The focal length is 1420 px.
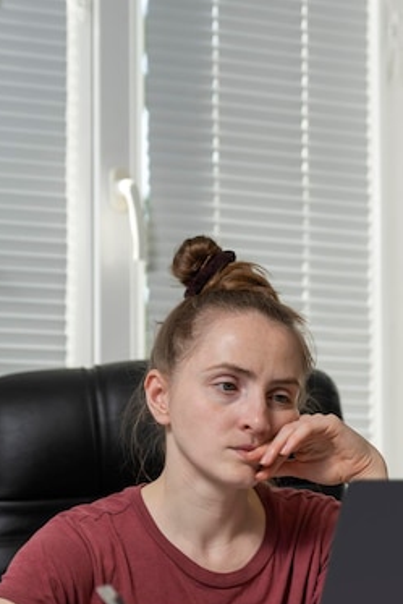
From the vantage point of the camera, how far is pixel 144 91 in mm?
2698

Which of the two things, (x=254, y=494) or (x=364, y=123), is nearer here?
(x=254, y=494)

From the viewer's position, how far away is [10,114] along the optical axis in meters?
2.60

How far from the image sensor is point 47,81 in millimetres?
2644

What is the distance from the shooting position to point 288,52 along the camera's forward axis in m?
2.86

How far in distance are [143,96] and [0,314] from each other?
19.7 inches

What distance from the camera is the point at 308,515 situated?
5.70 feet

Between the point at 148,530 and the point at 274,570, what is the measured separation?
0.16 metres

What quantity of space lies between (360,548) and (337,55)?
2.02m

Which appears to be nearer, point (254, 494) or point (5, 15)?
point (254, 494)

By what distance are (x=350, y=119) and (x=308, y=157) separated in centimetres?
14

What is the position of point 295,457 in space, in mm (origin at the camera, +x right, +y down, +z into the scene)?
(117, 194, 1767)

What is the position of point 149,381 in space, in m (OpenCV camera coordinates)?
(-0.06, 0.10, 1.75)

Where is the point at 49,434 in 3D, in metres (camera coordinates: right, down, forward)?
(-0.20, 0.17, 1.87)

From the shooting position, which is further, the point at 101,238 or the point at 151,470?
the point at 101,238

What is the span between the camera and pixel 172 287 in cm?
267

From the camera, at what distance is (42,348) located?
2.57 meters

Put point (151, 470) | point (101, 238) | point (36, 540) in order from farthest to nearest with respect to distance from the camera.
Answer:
point (101, 238) > point (151, 470) > point (36, 540)

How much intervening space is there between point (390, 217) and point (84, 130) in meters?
0.67

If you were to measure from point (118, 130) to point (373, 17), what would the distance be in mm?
643

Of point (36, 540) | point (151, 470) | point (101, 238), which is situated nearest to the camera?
point (36, 540)

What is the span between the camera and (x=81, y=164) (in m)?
2.65

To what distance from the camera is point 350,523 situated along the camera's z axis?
1022mm
